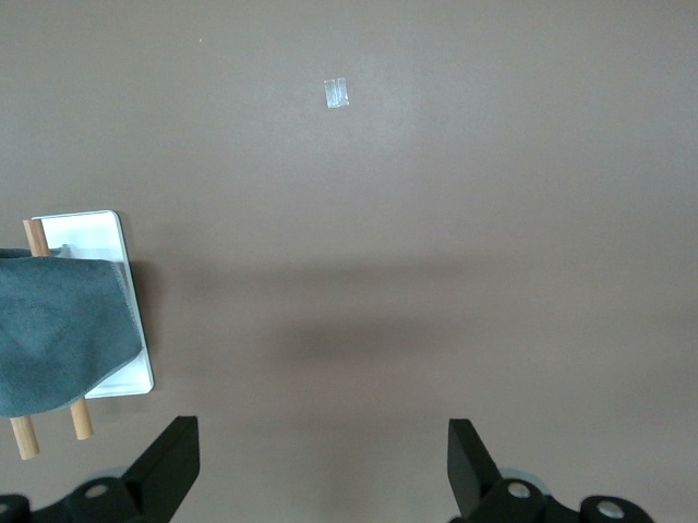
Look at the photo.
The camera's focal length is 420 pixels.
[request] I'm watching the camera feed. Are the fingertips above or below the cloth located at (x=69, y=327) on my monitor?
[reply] below
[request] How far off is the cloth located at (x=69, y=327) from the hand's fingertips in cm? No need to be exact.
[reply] 39
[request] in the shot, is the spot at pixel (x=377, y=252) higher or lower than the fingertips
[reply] higher
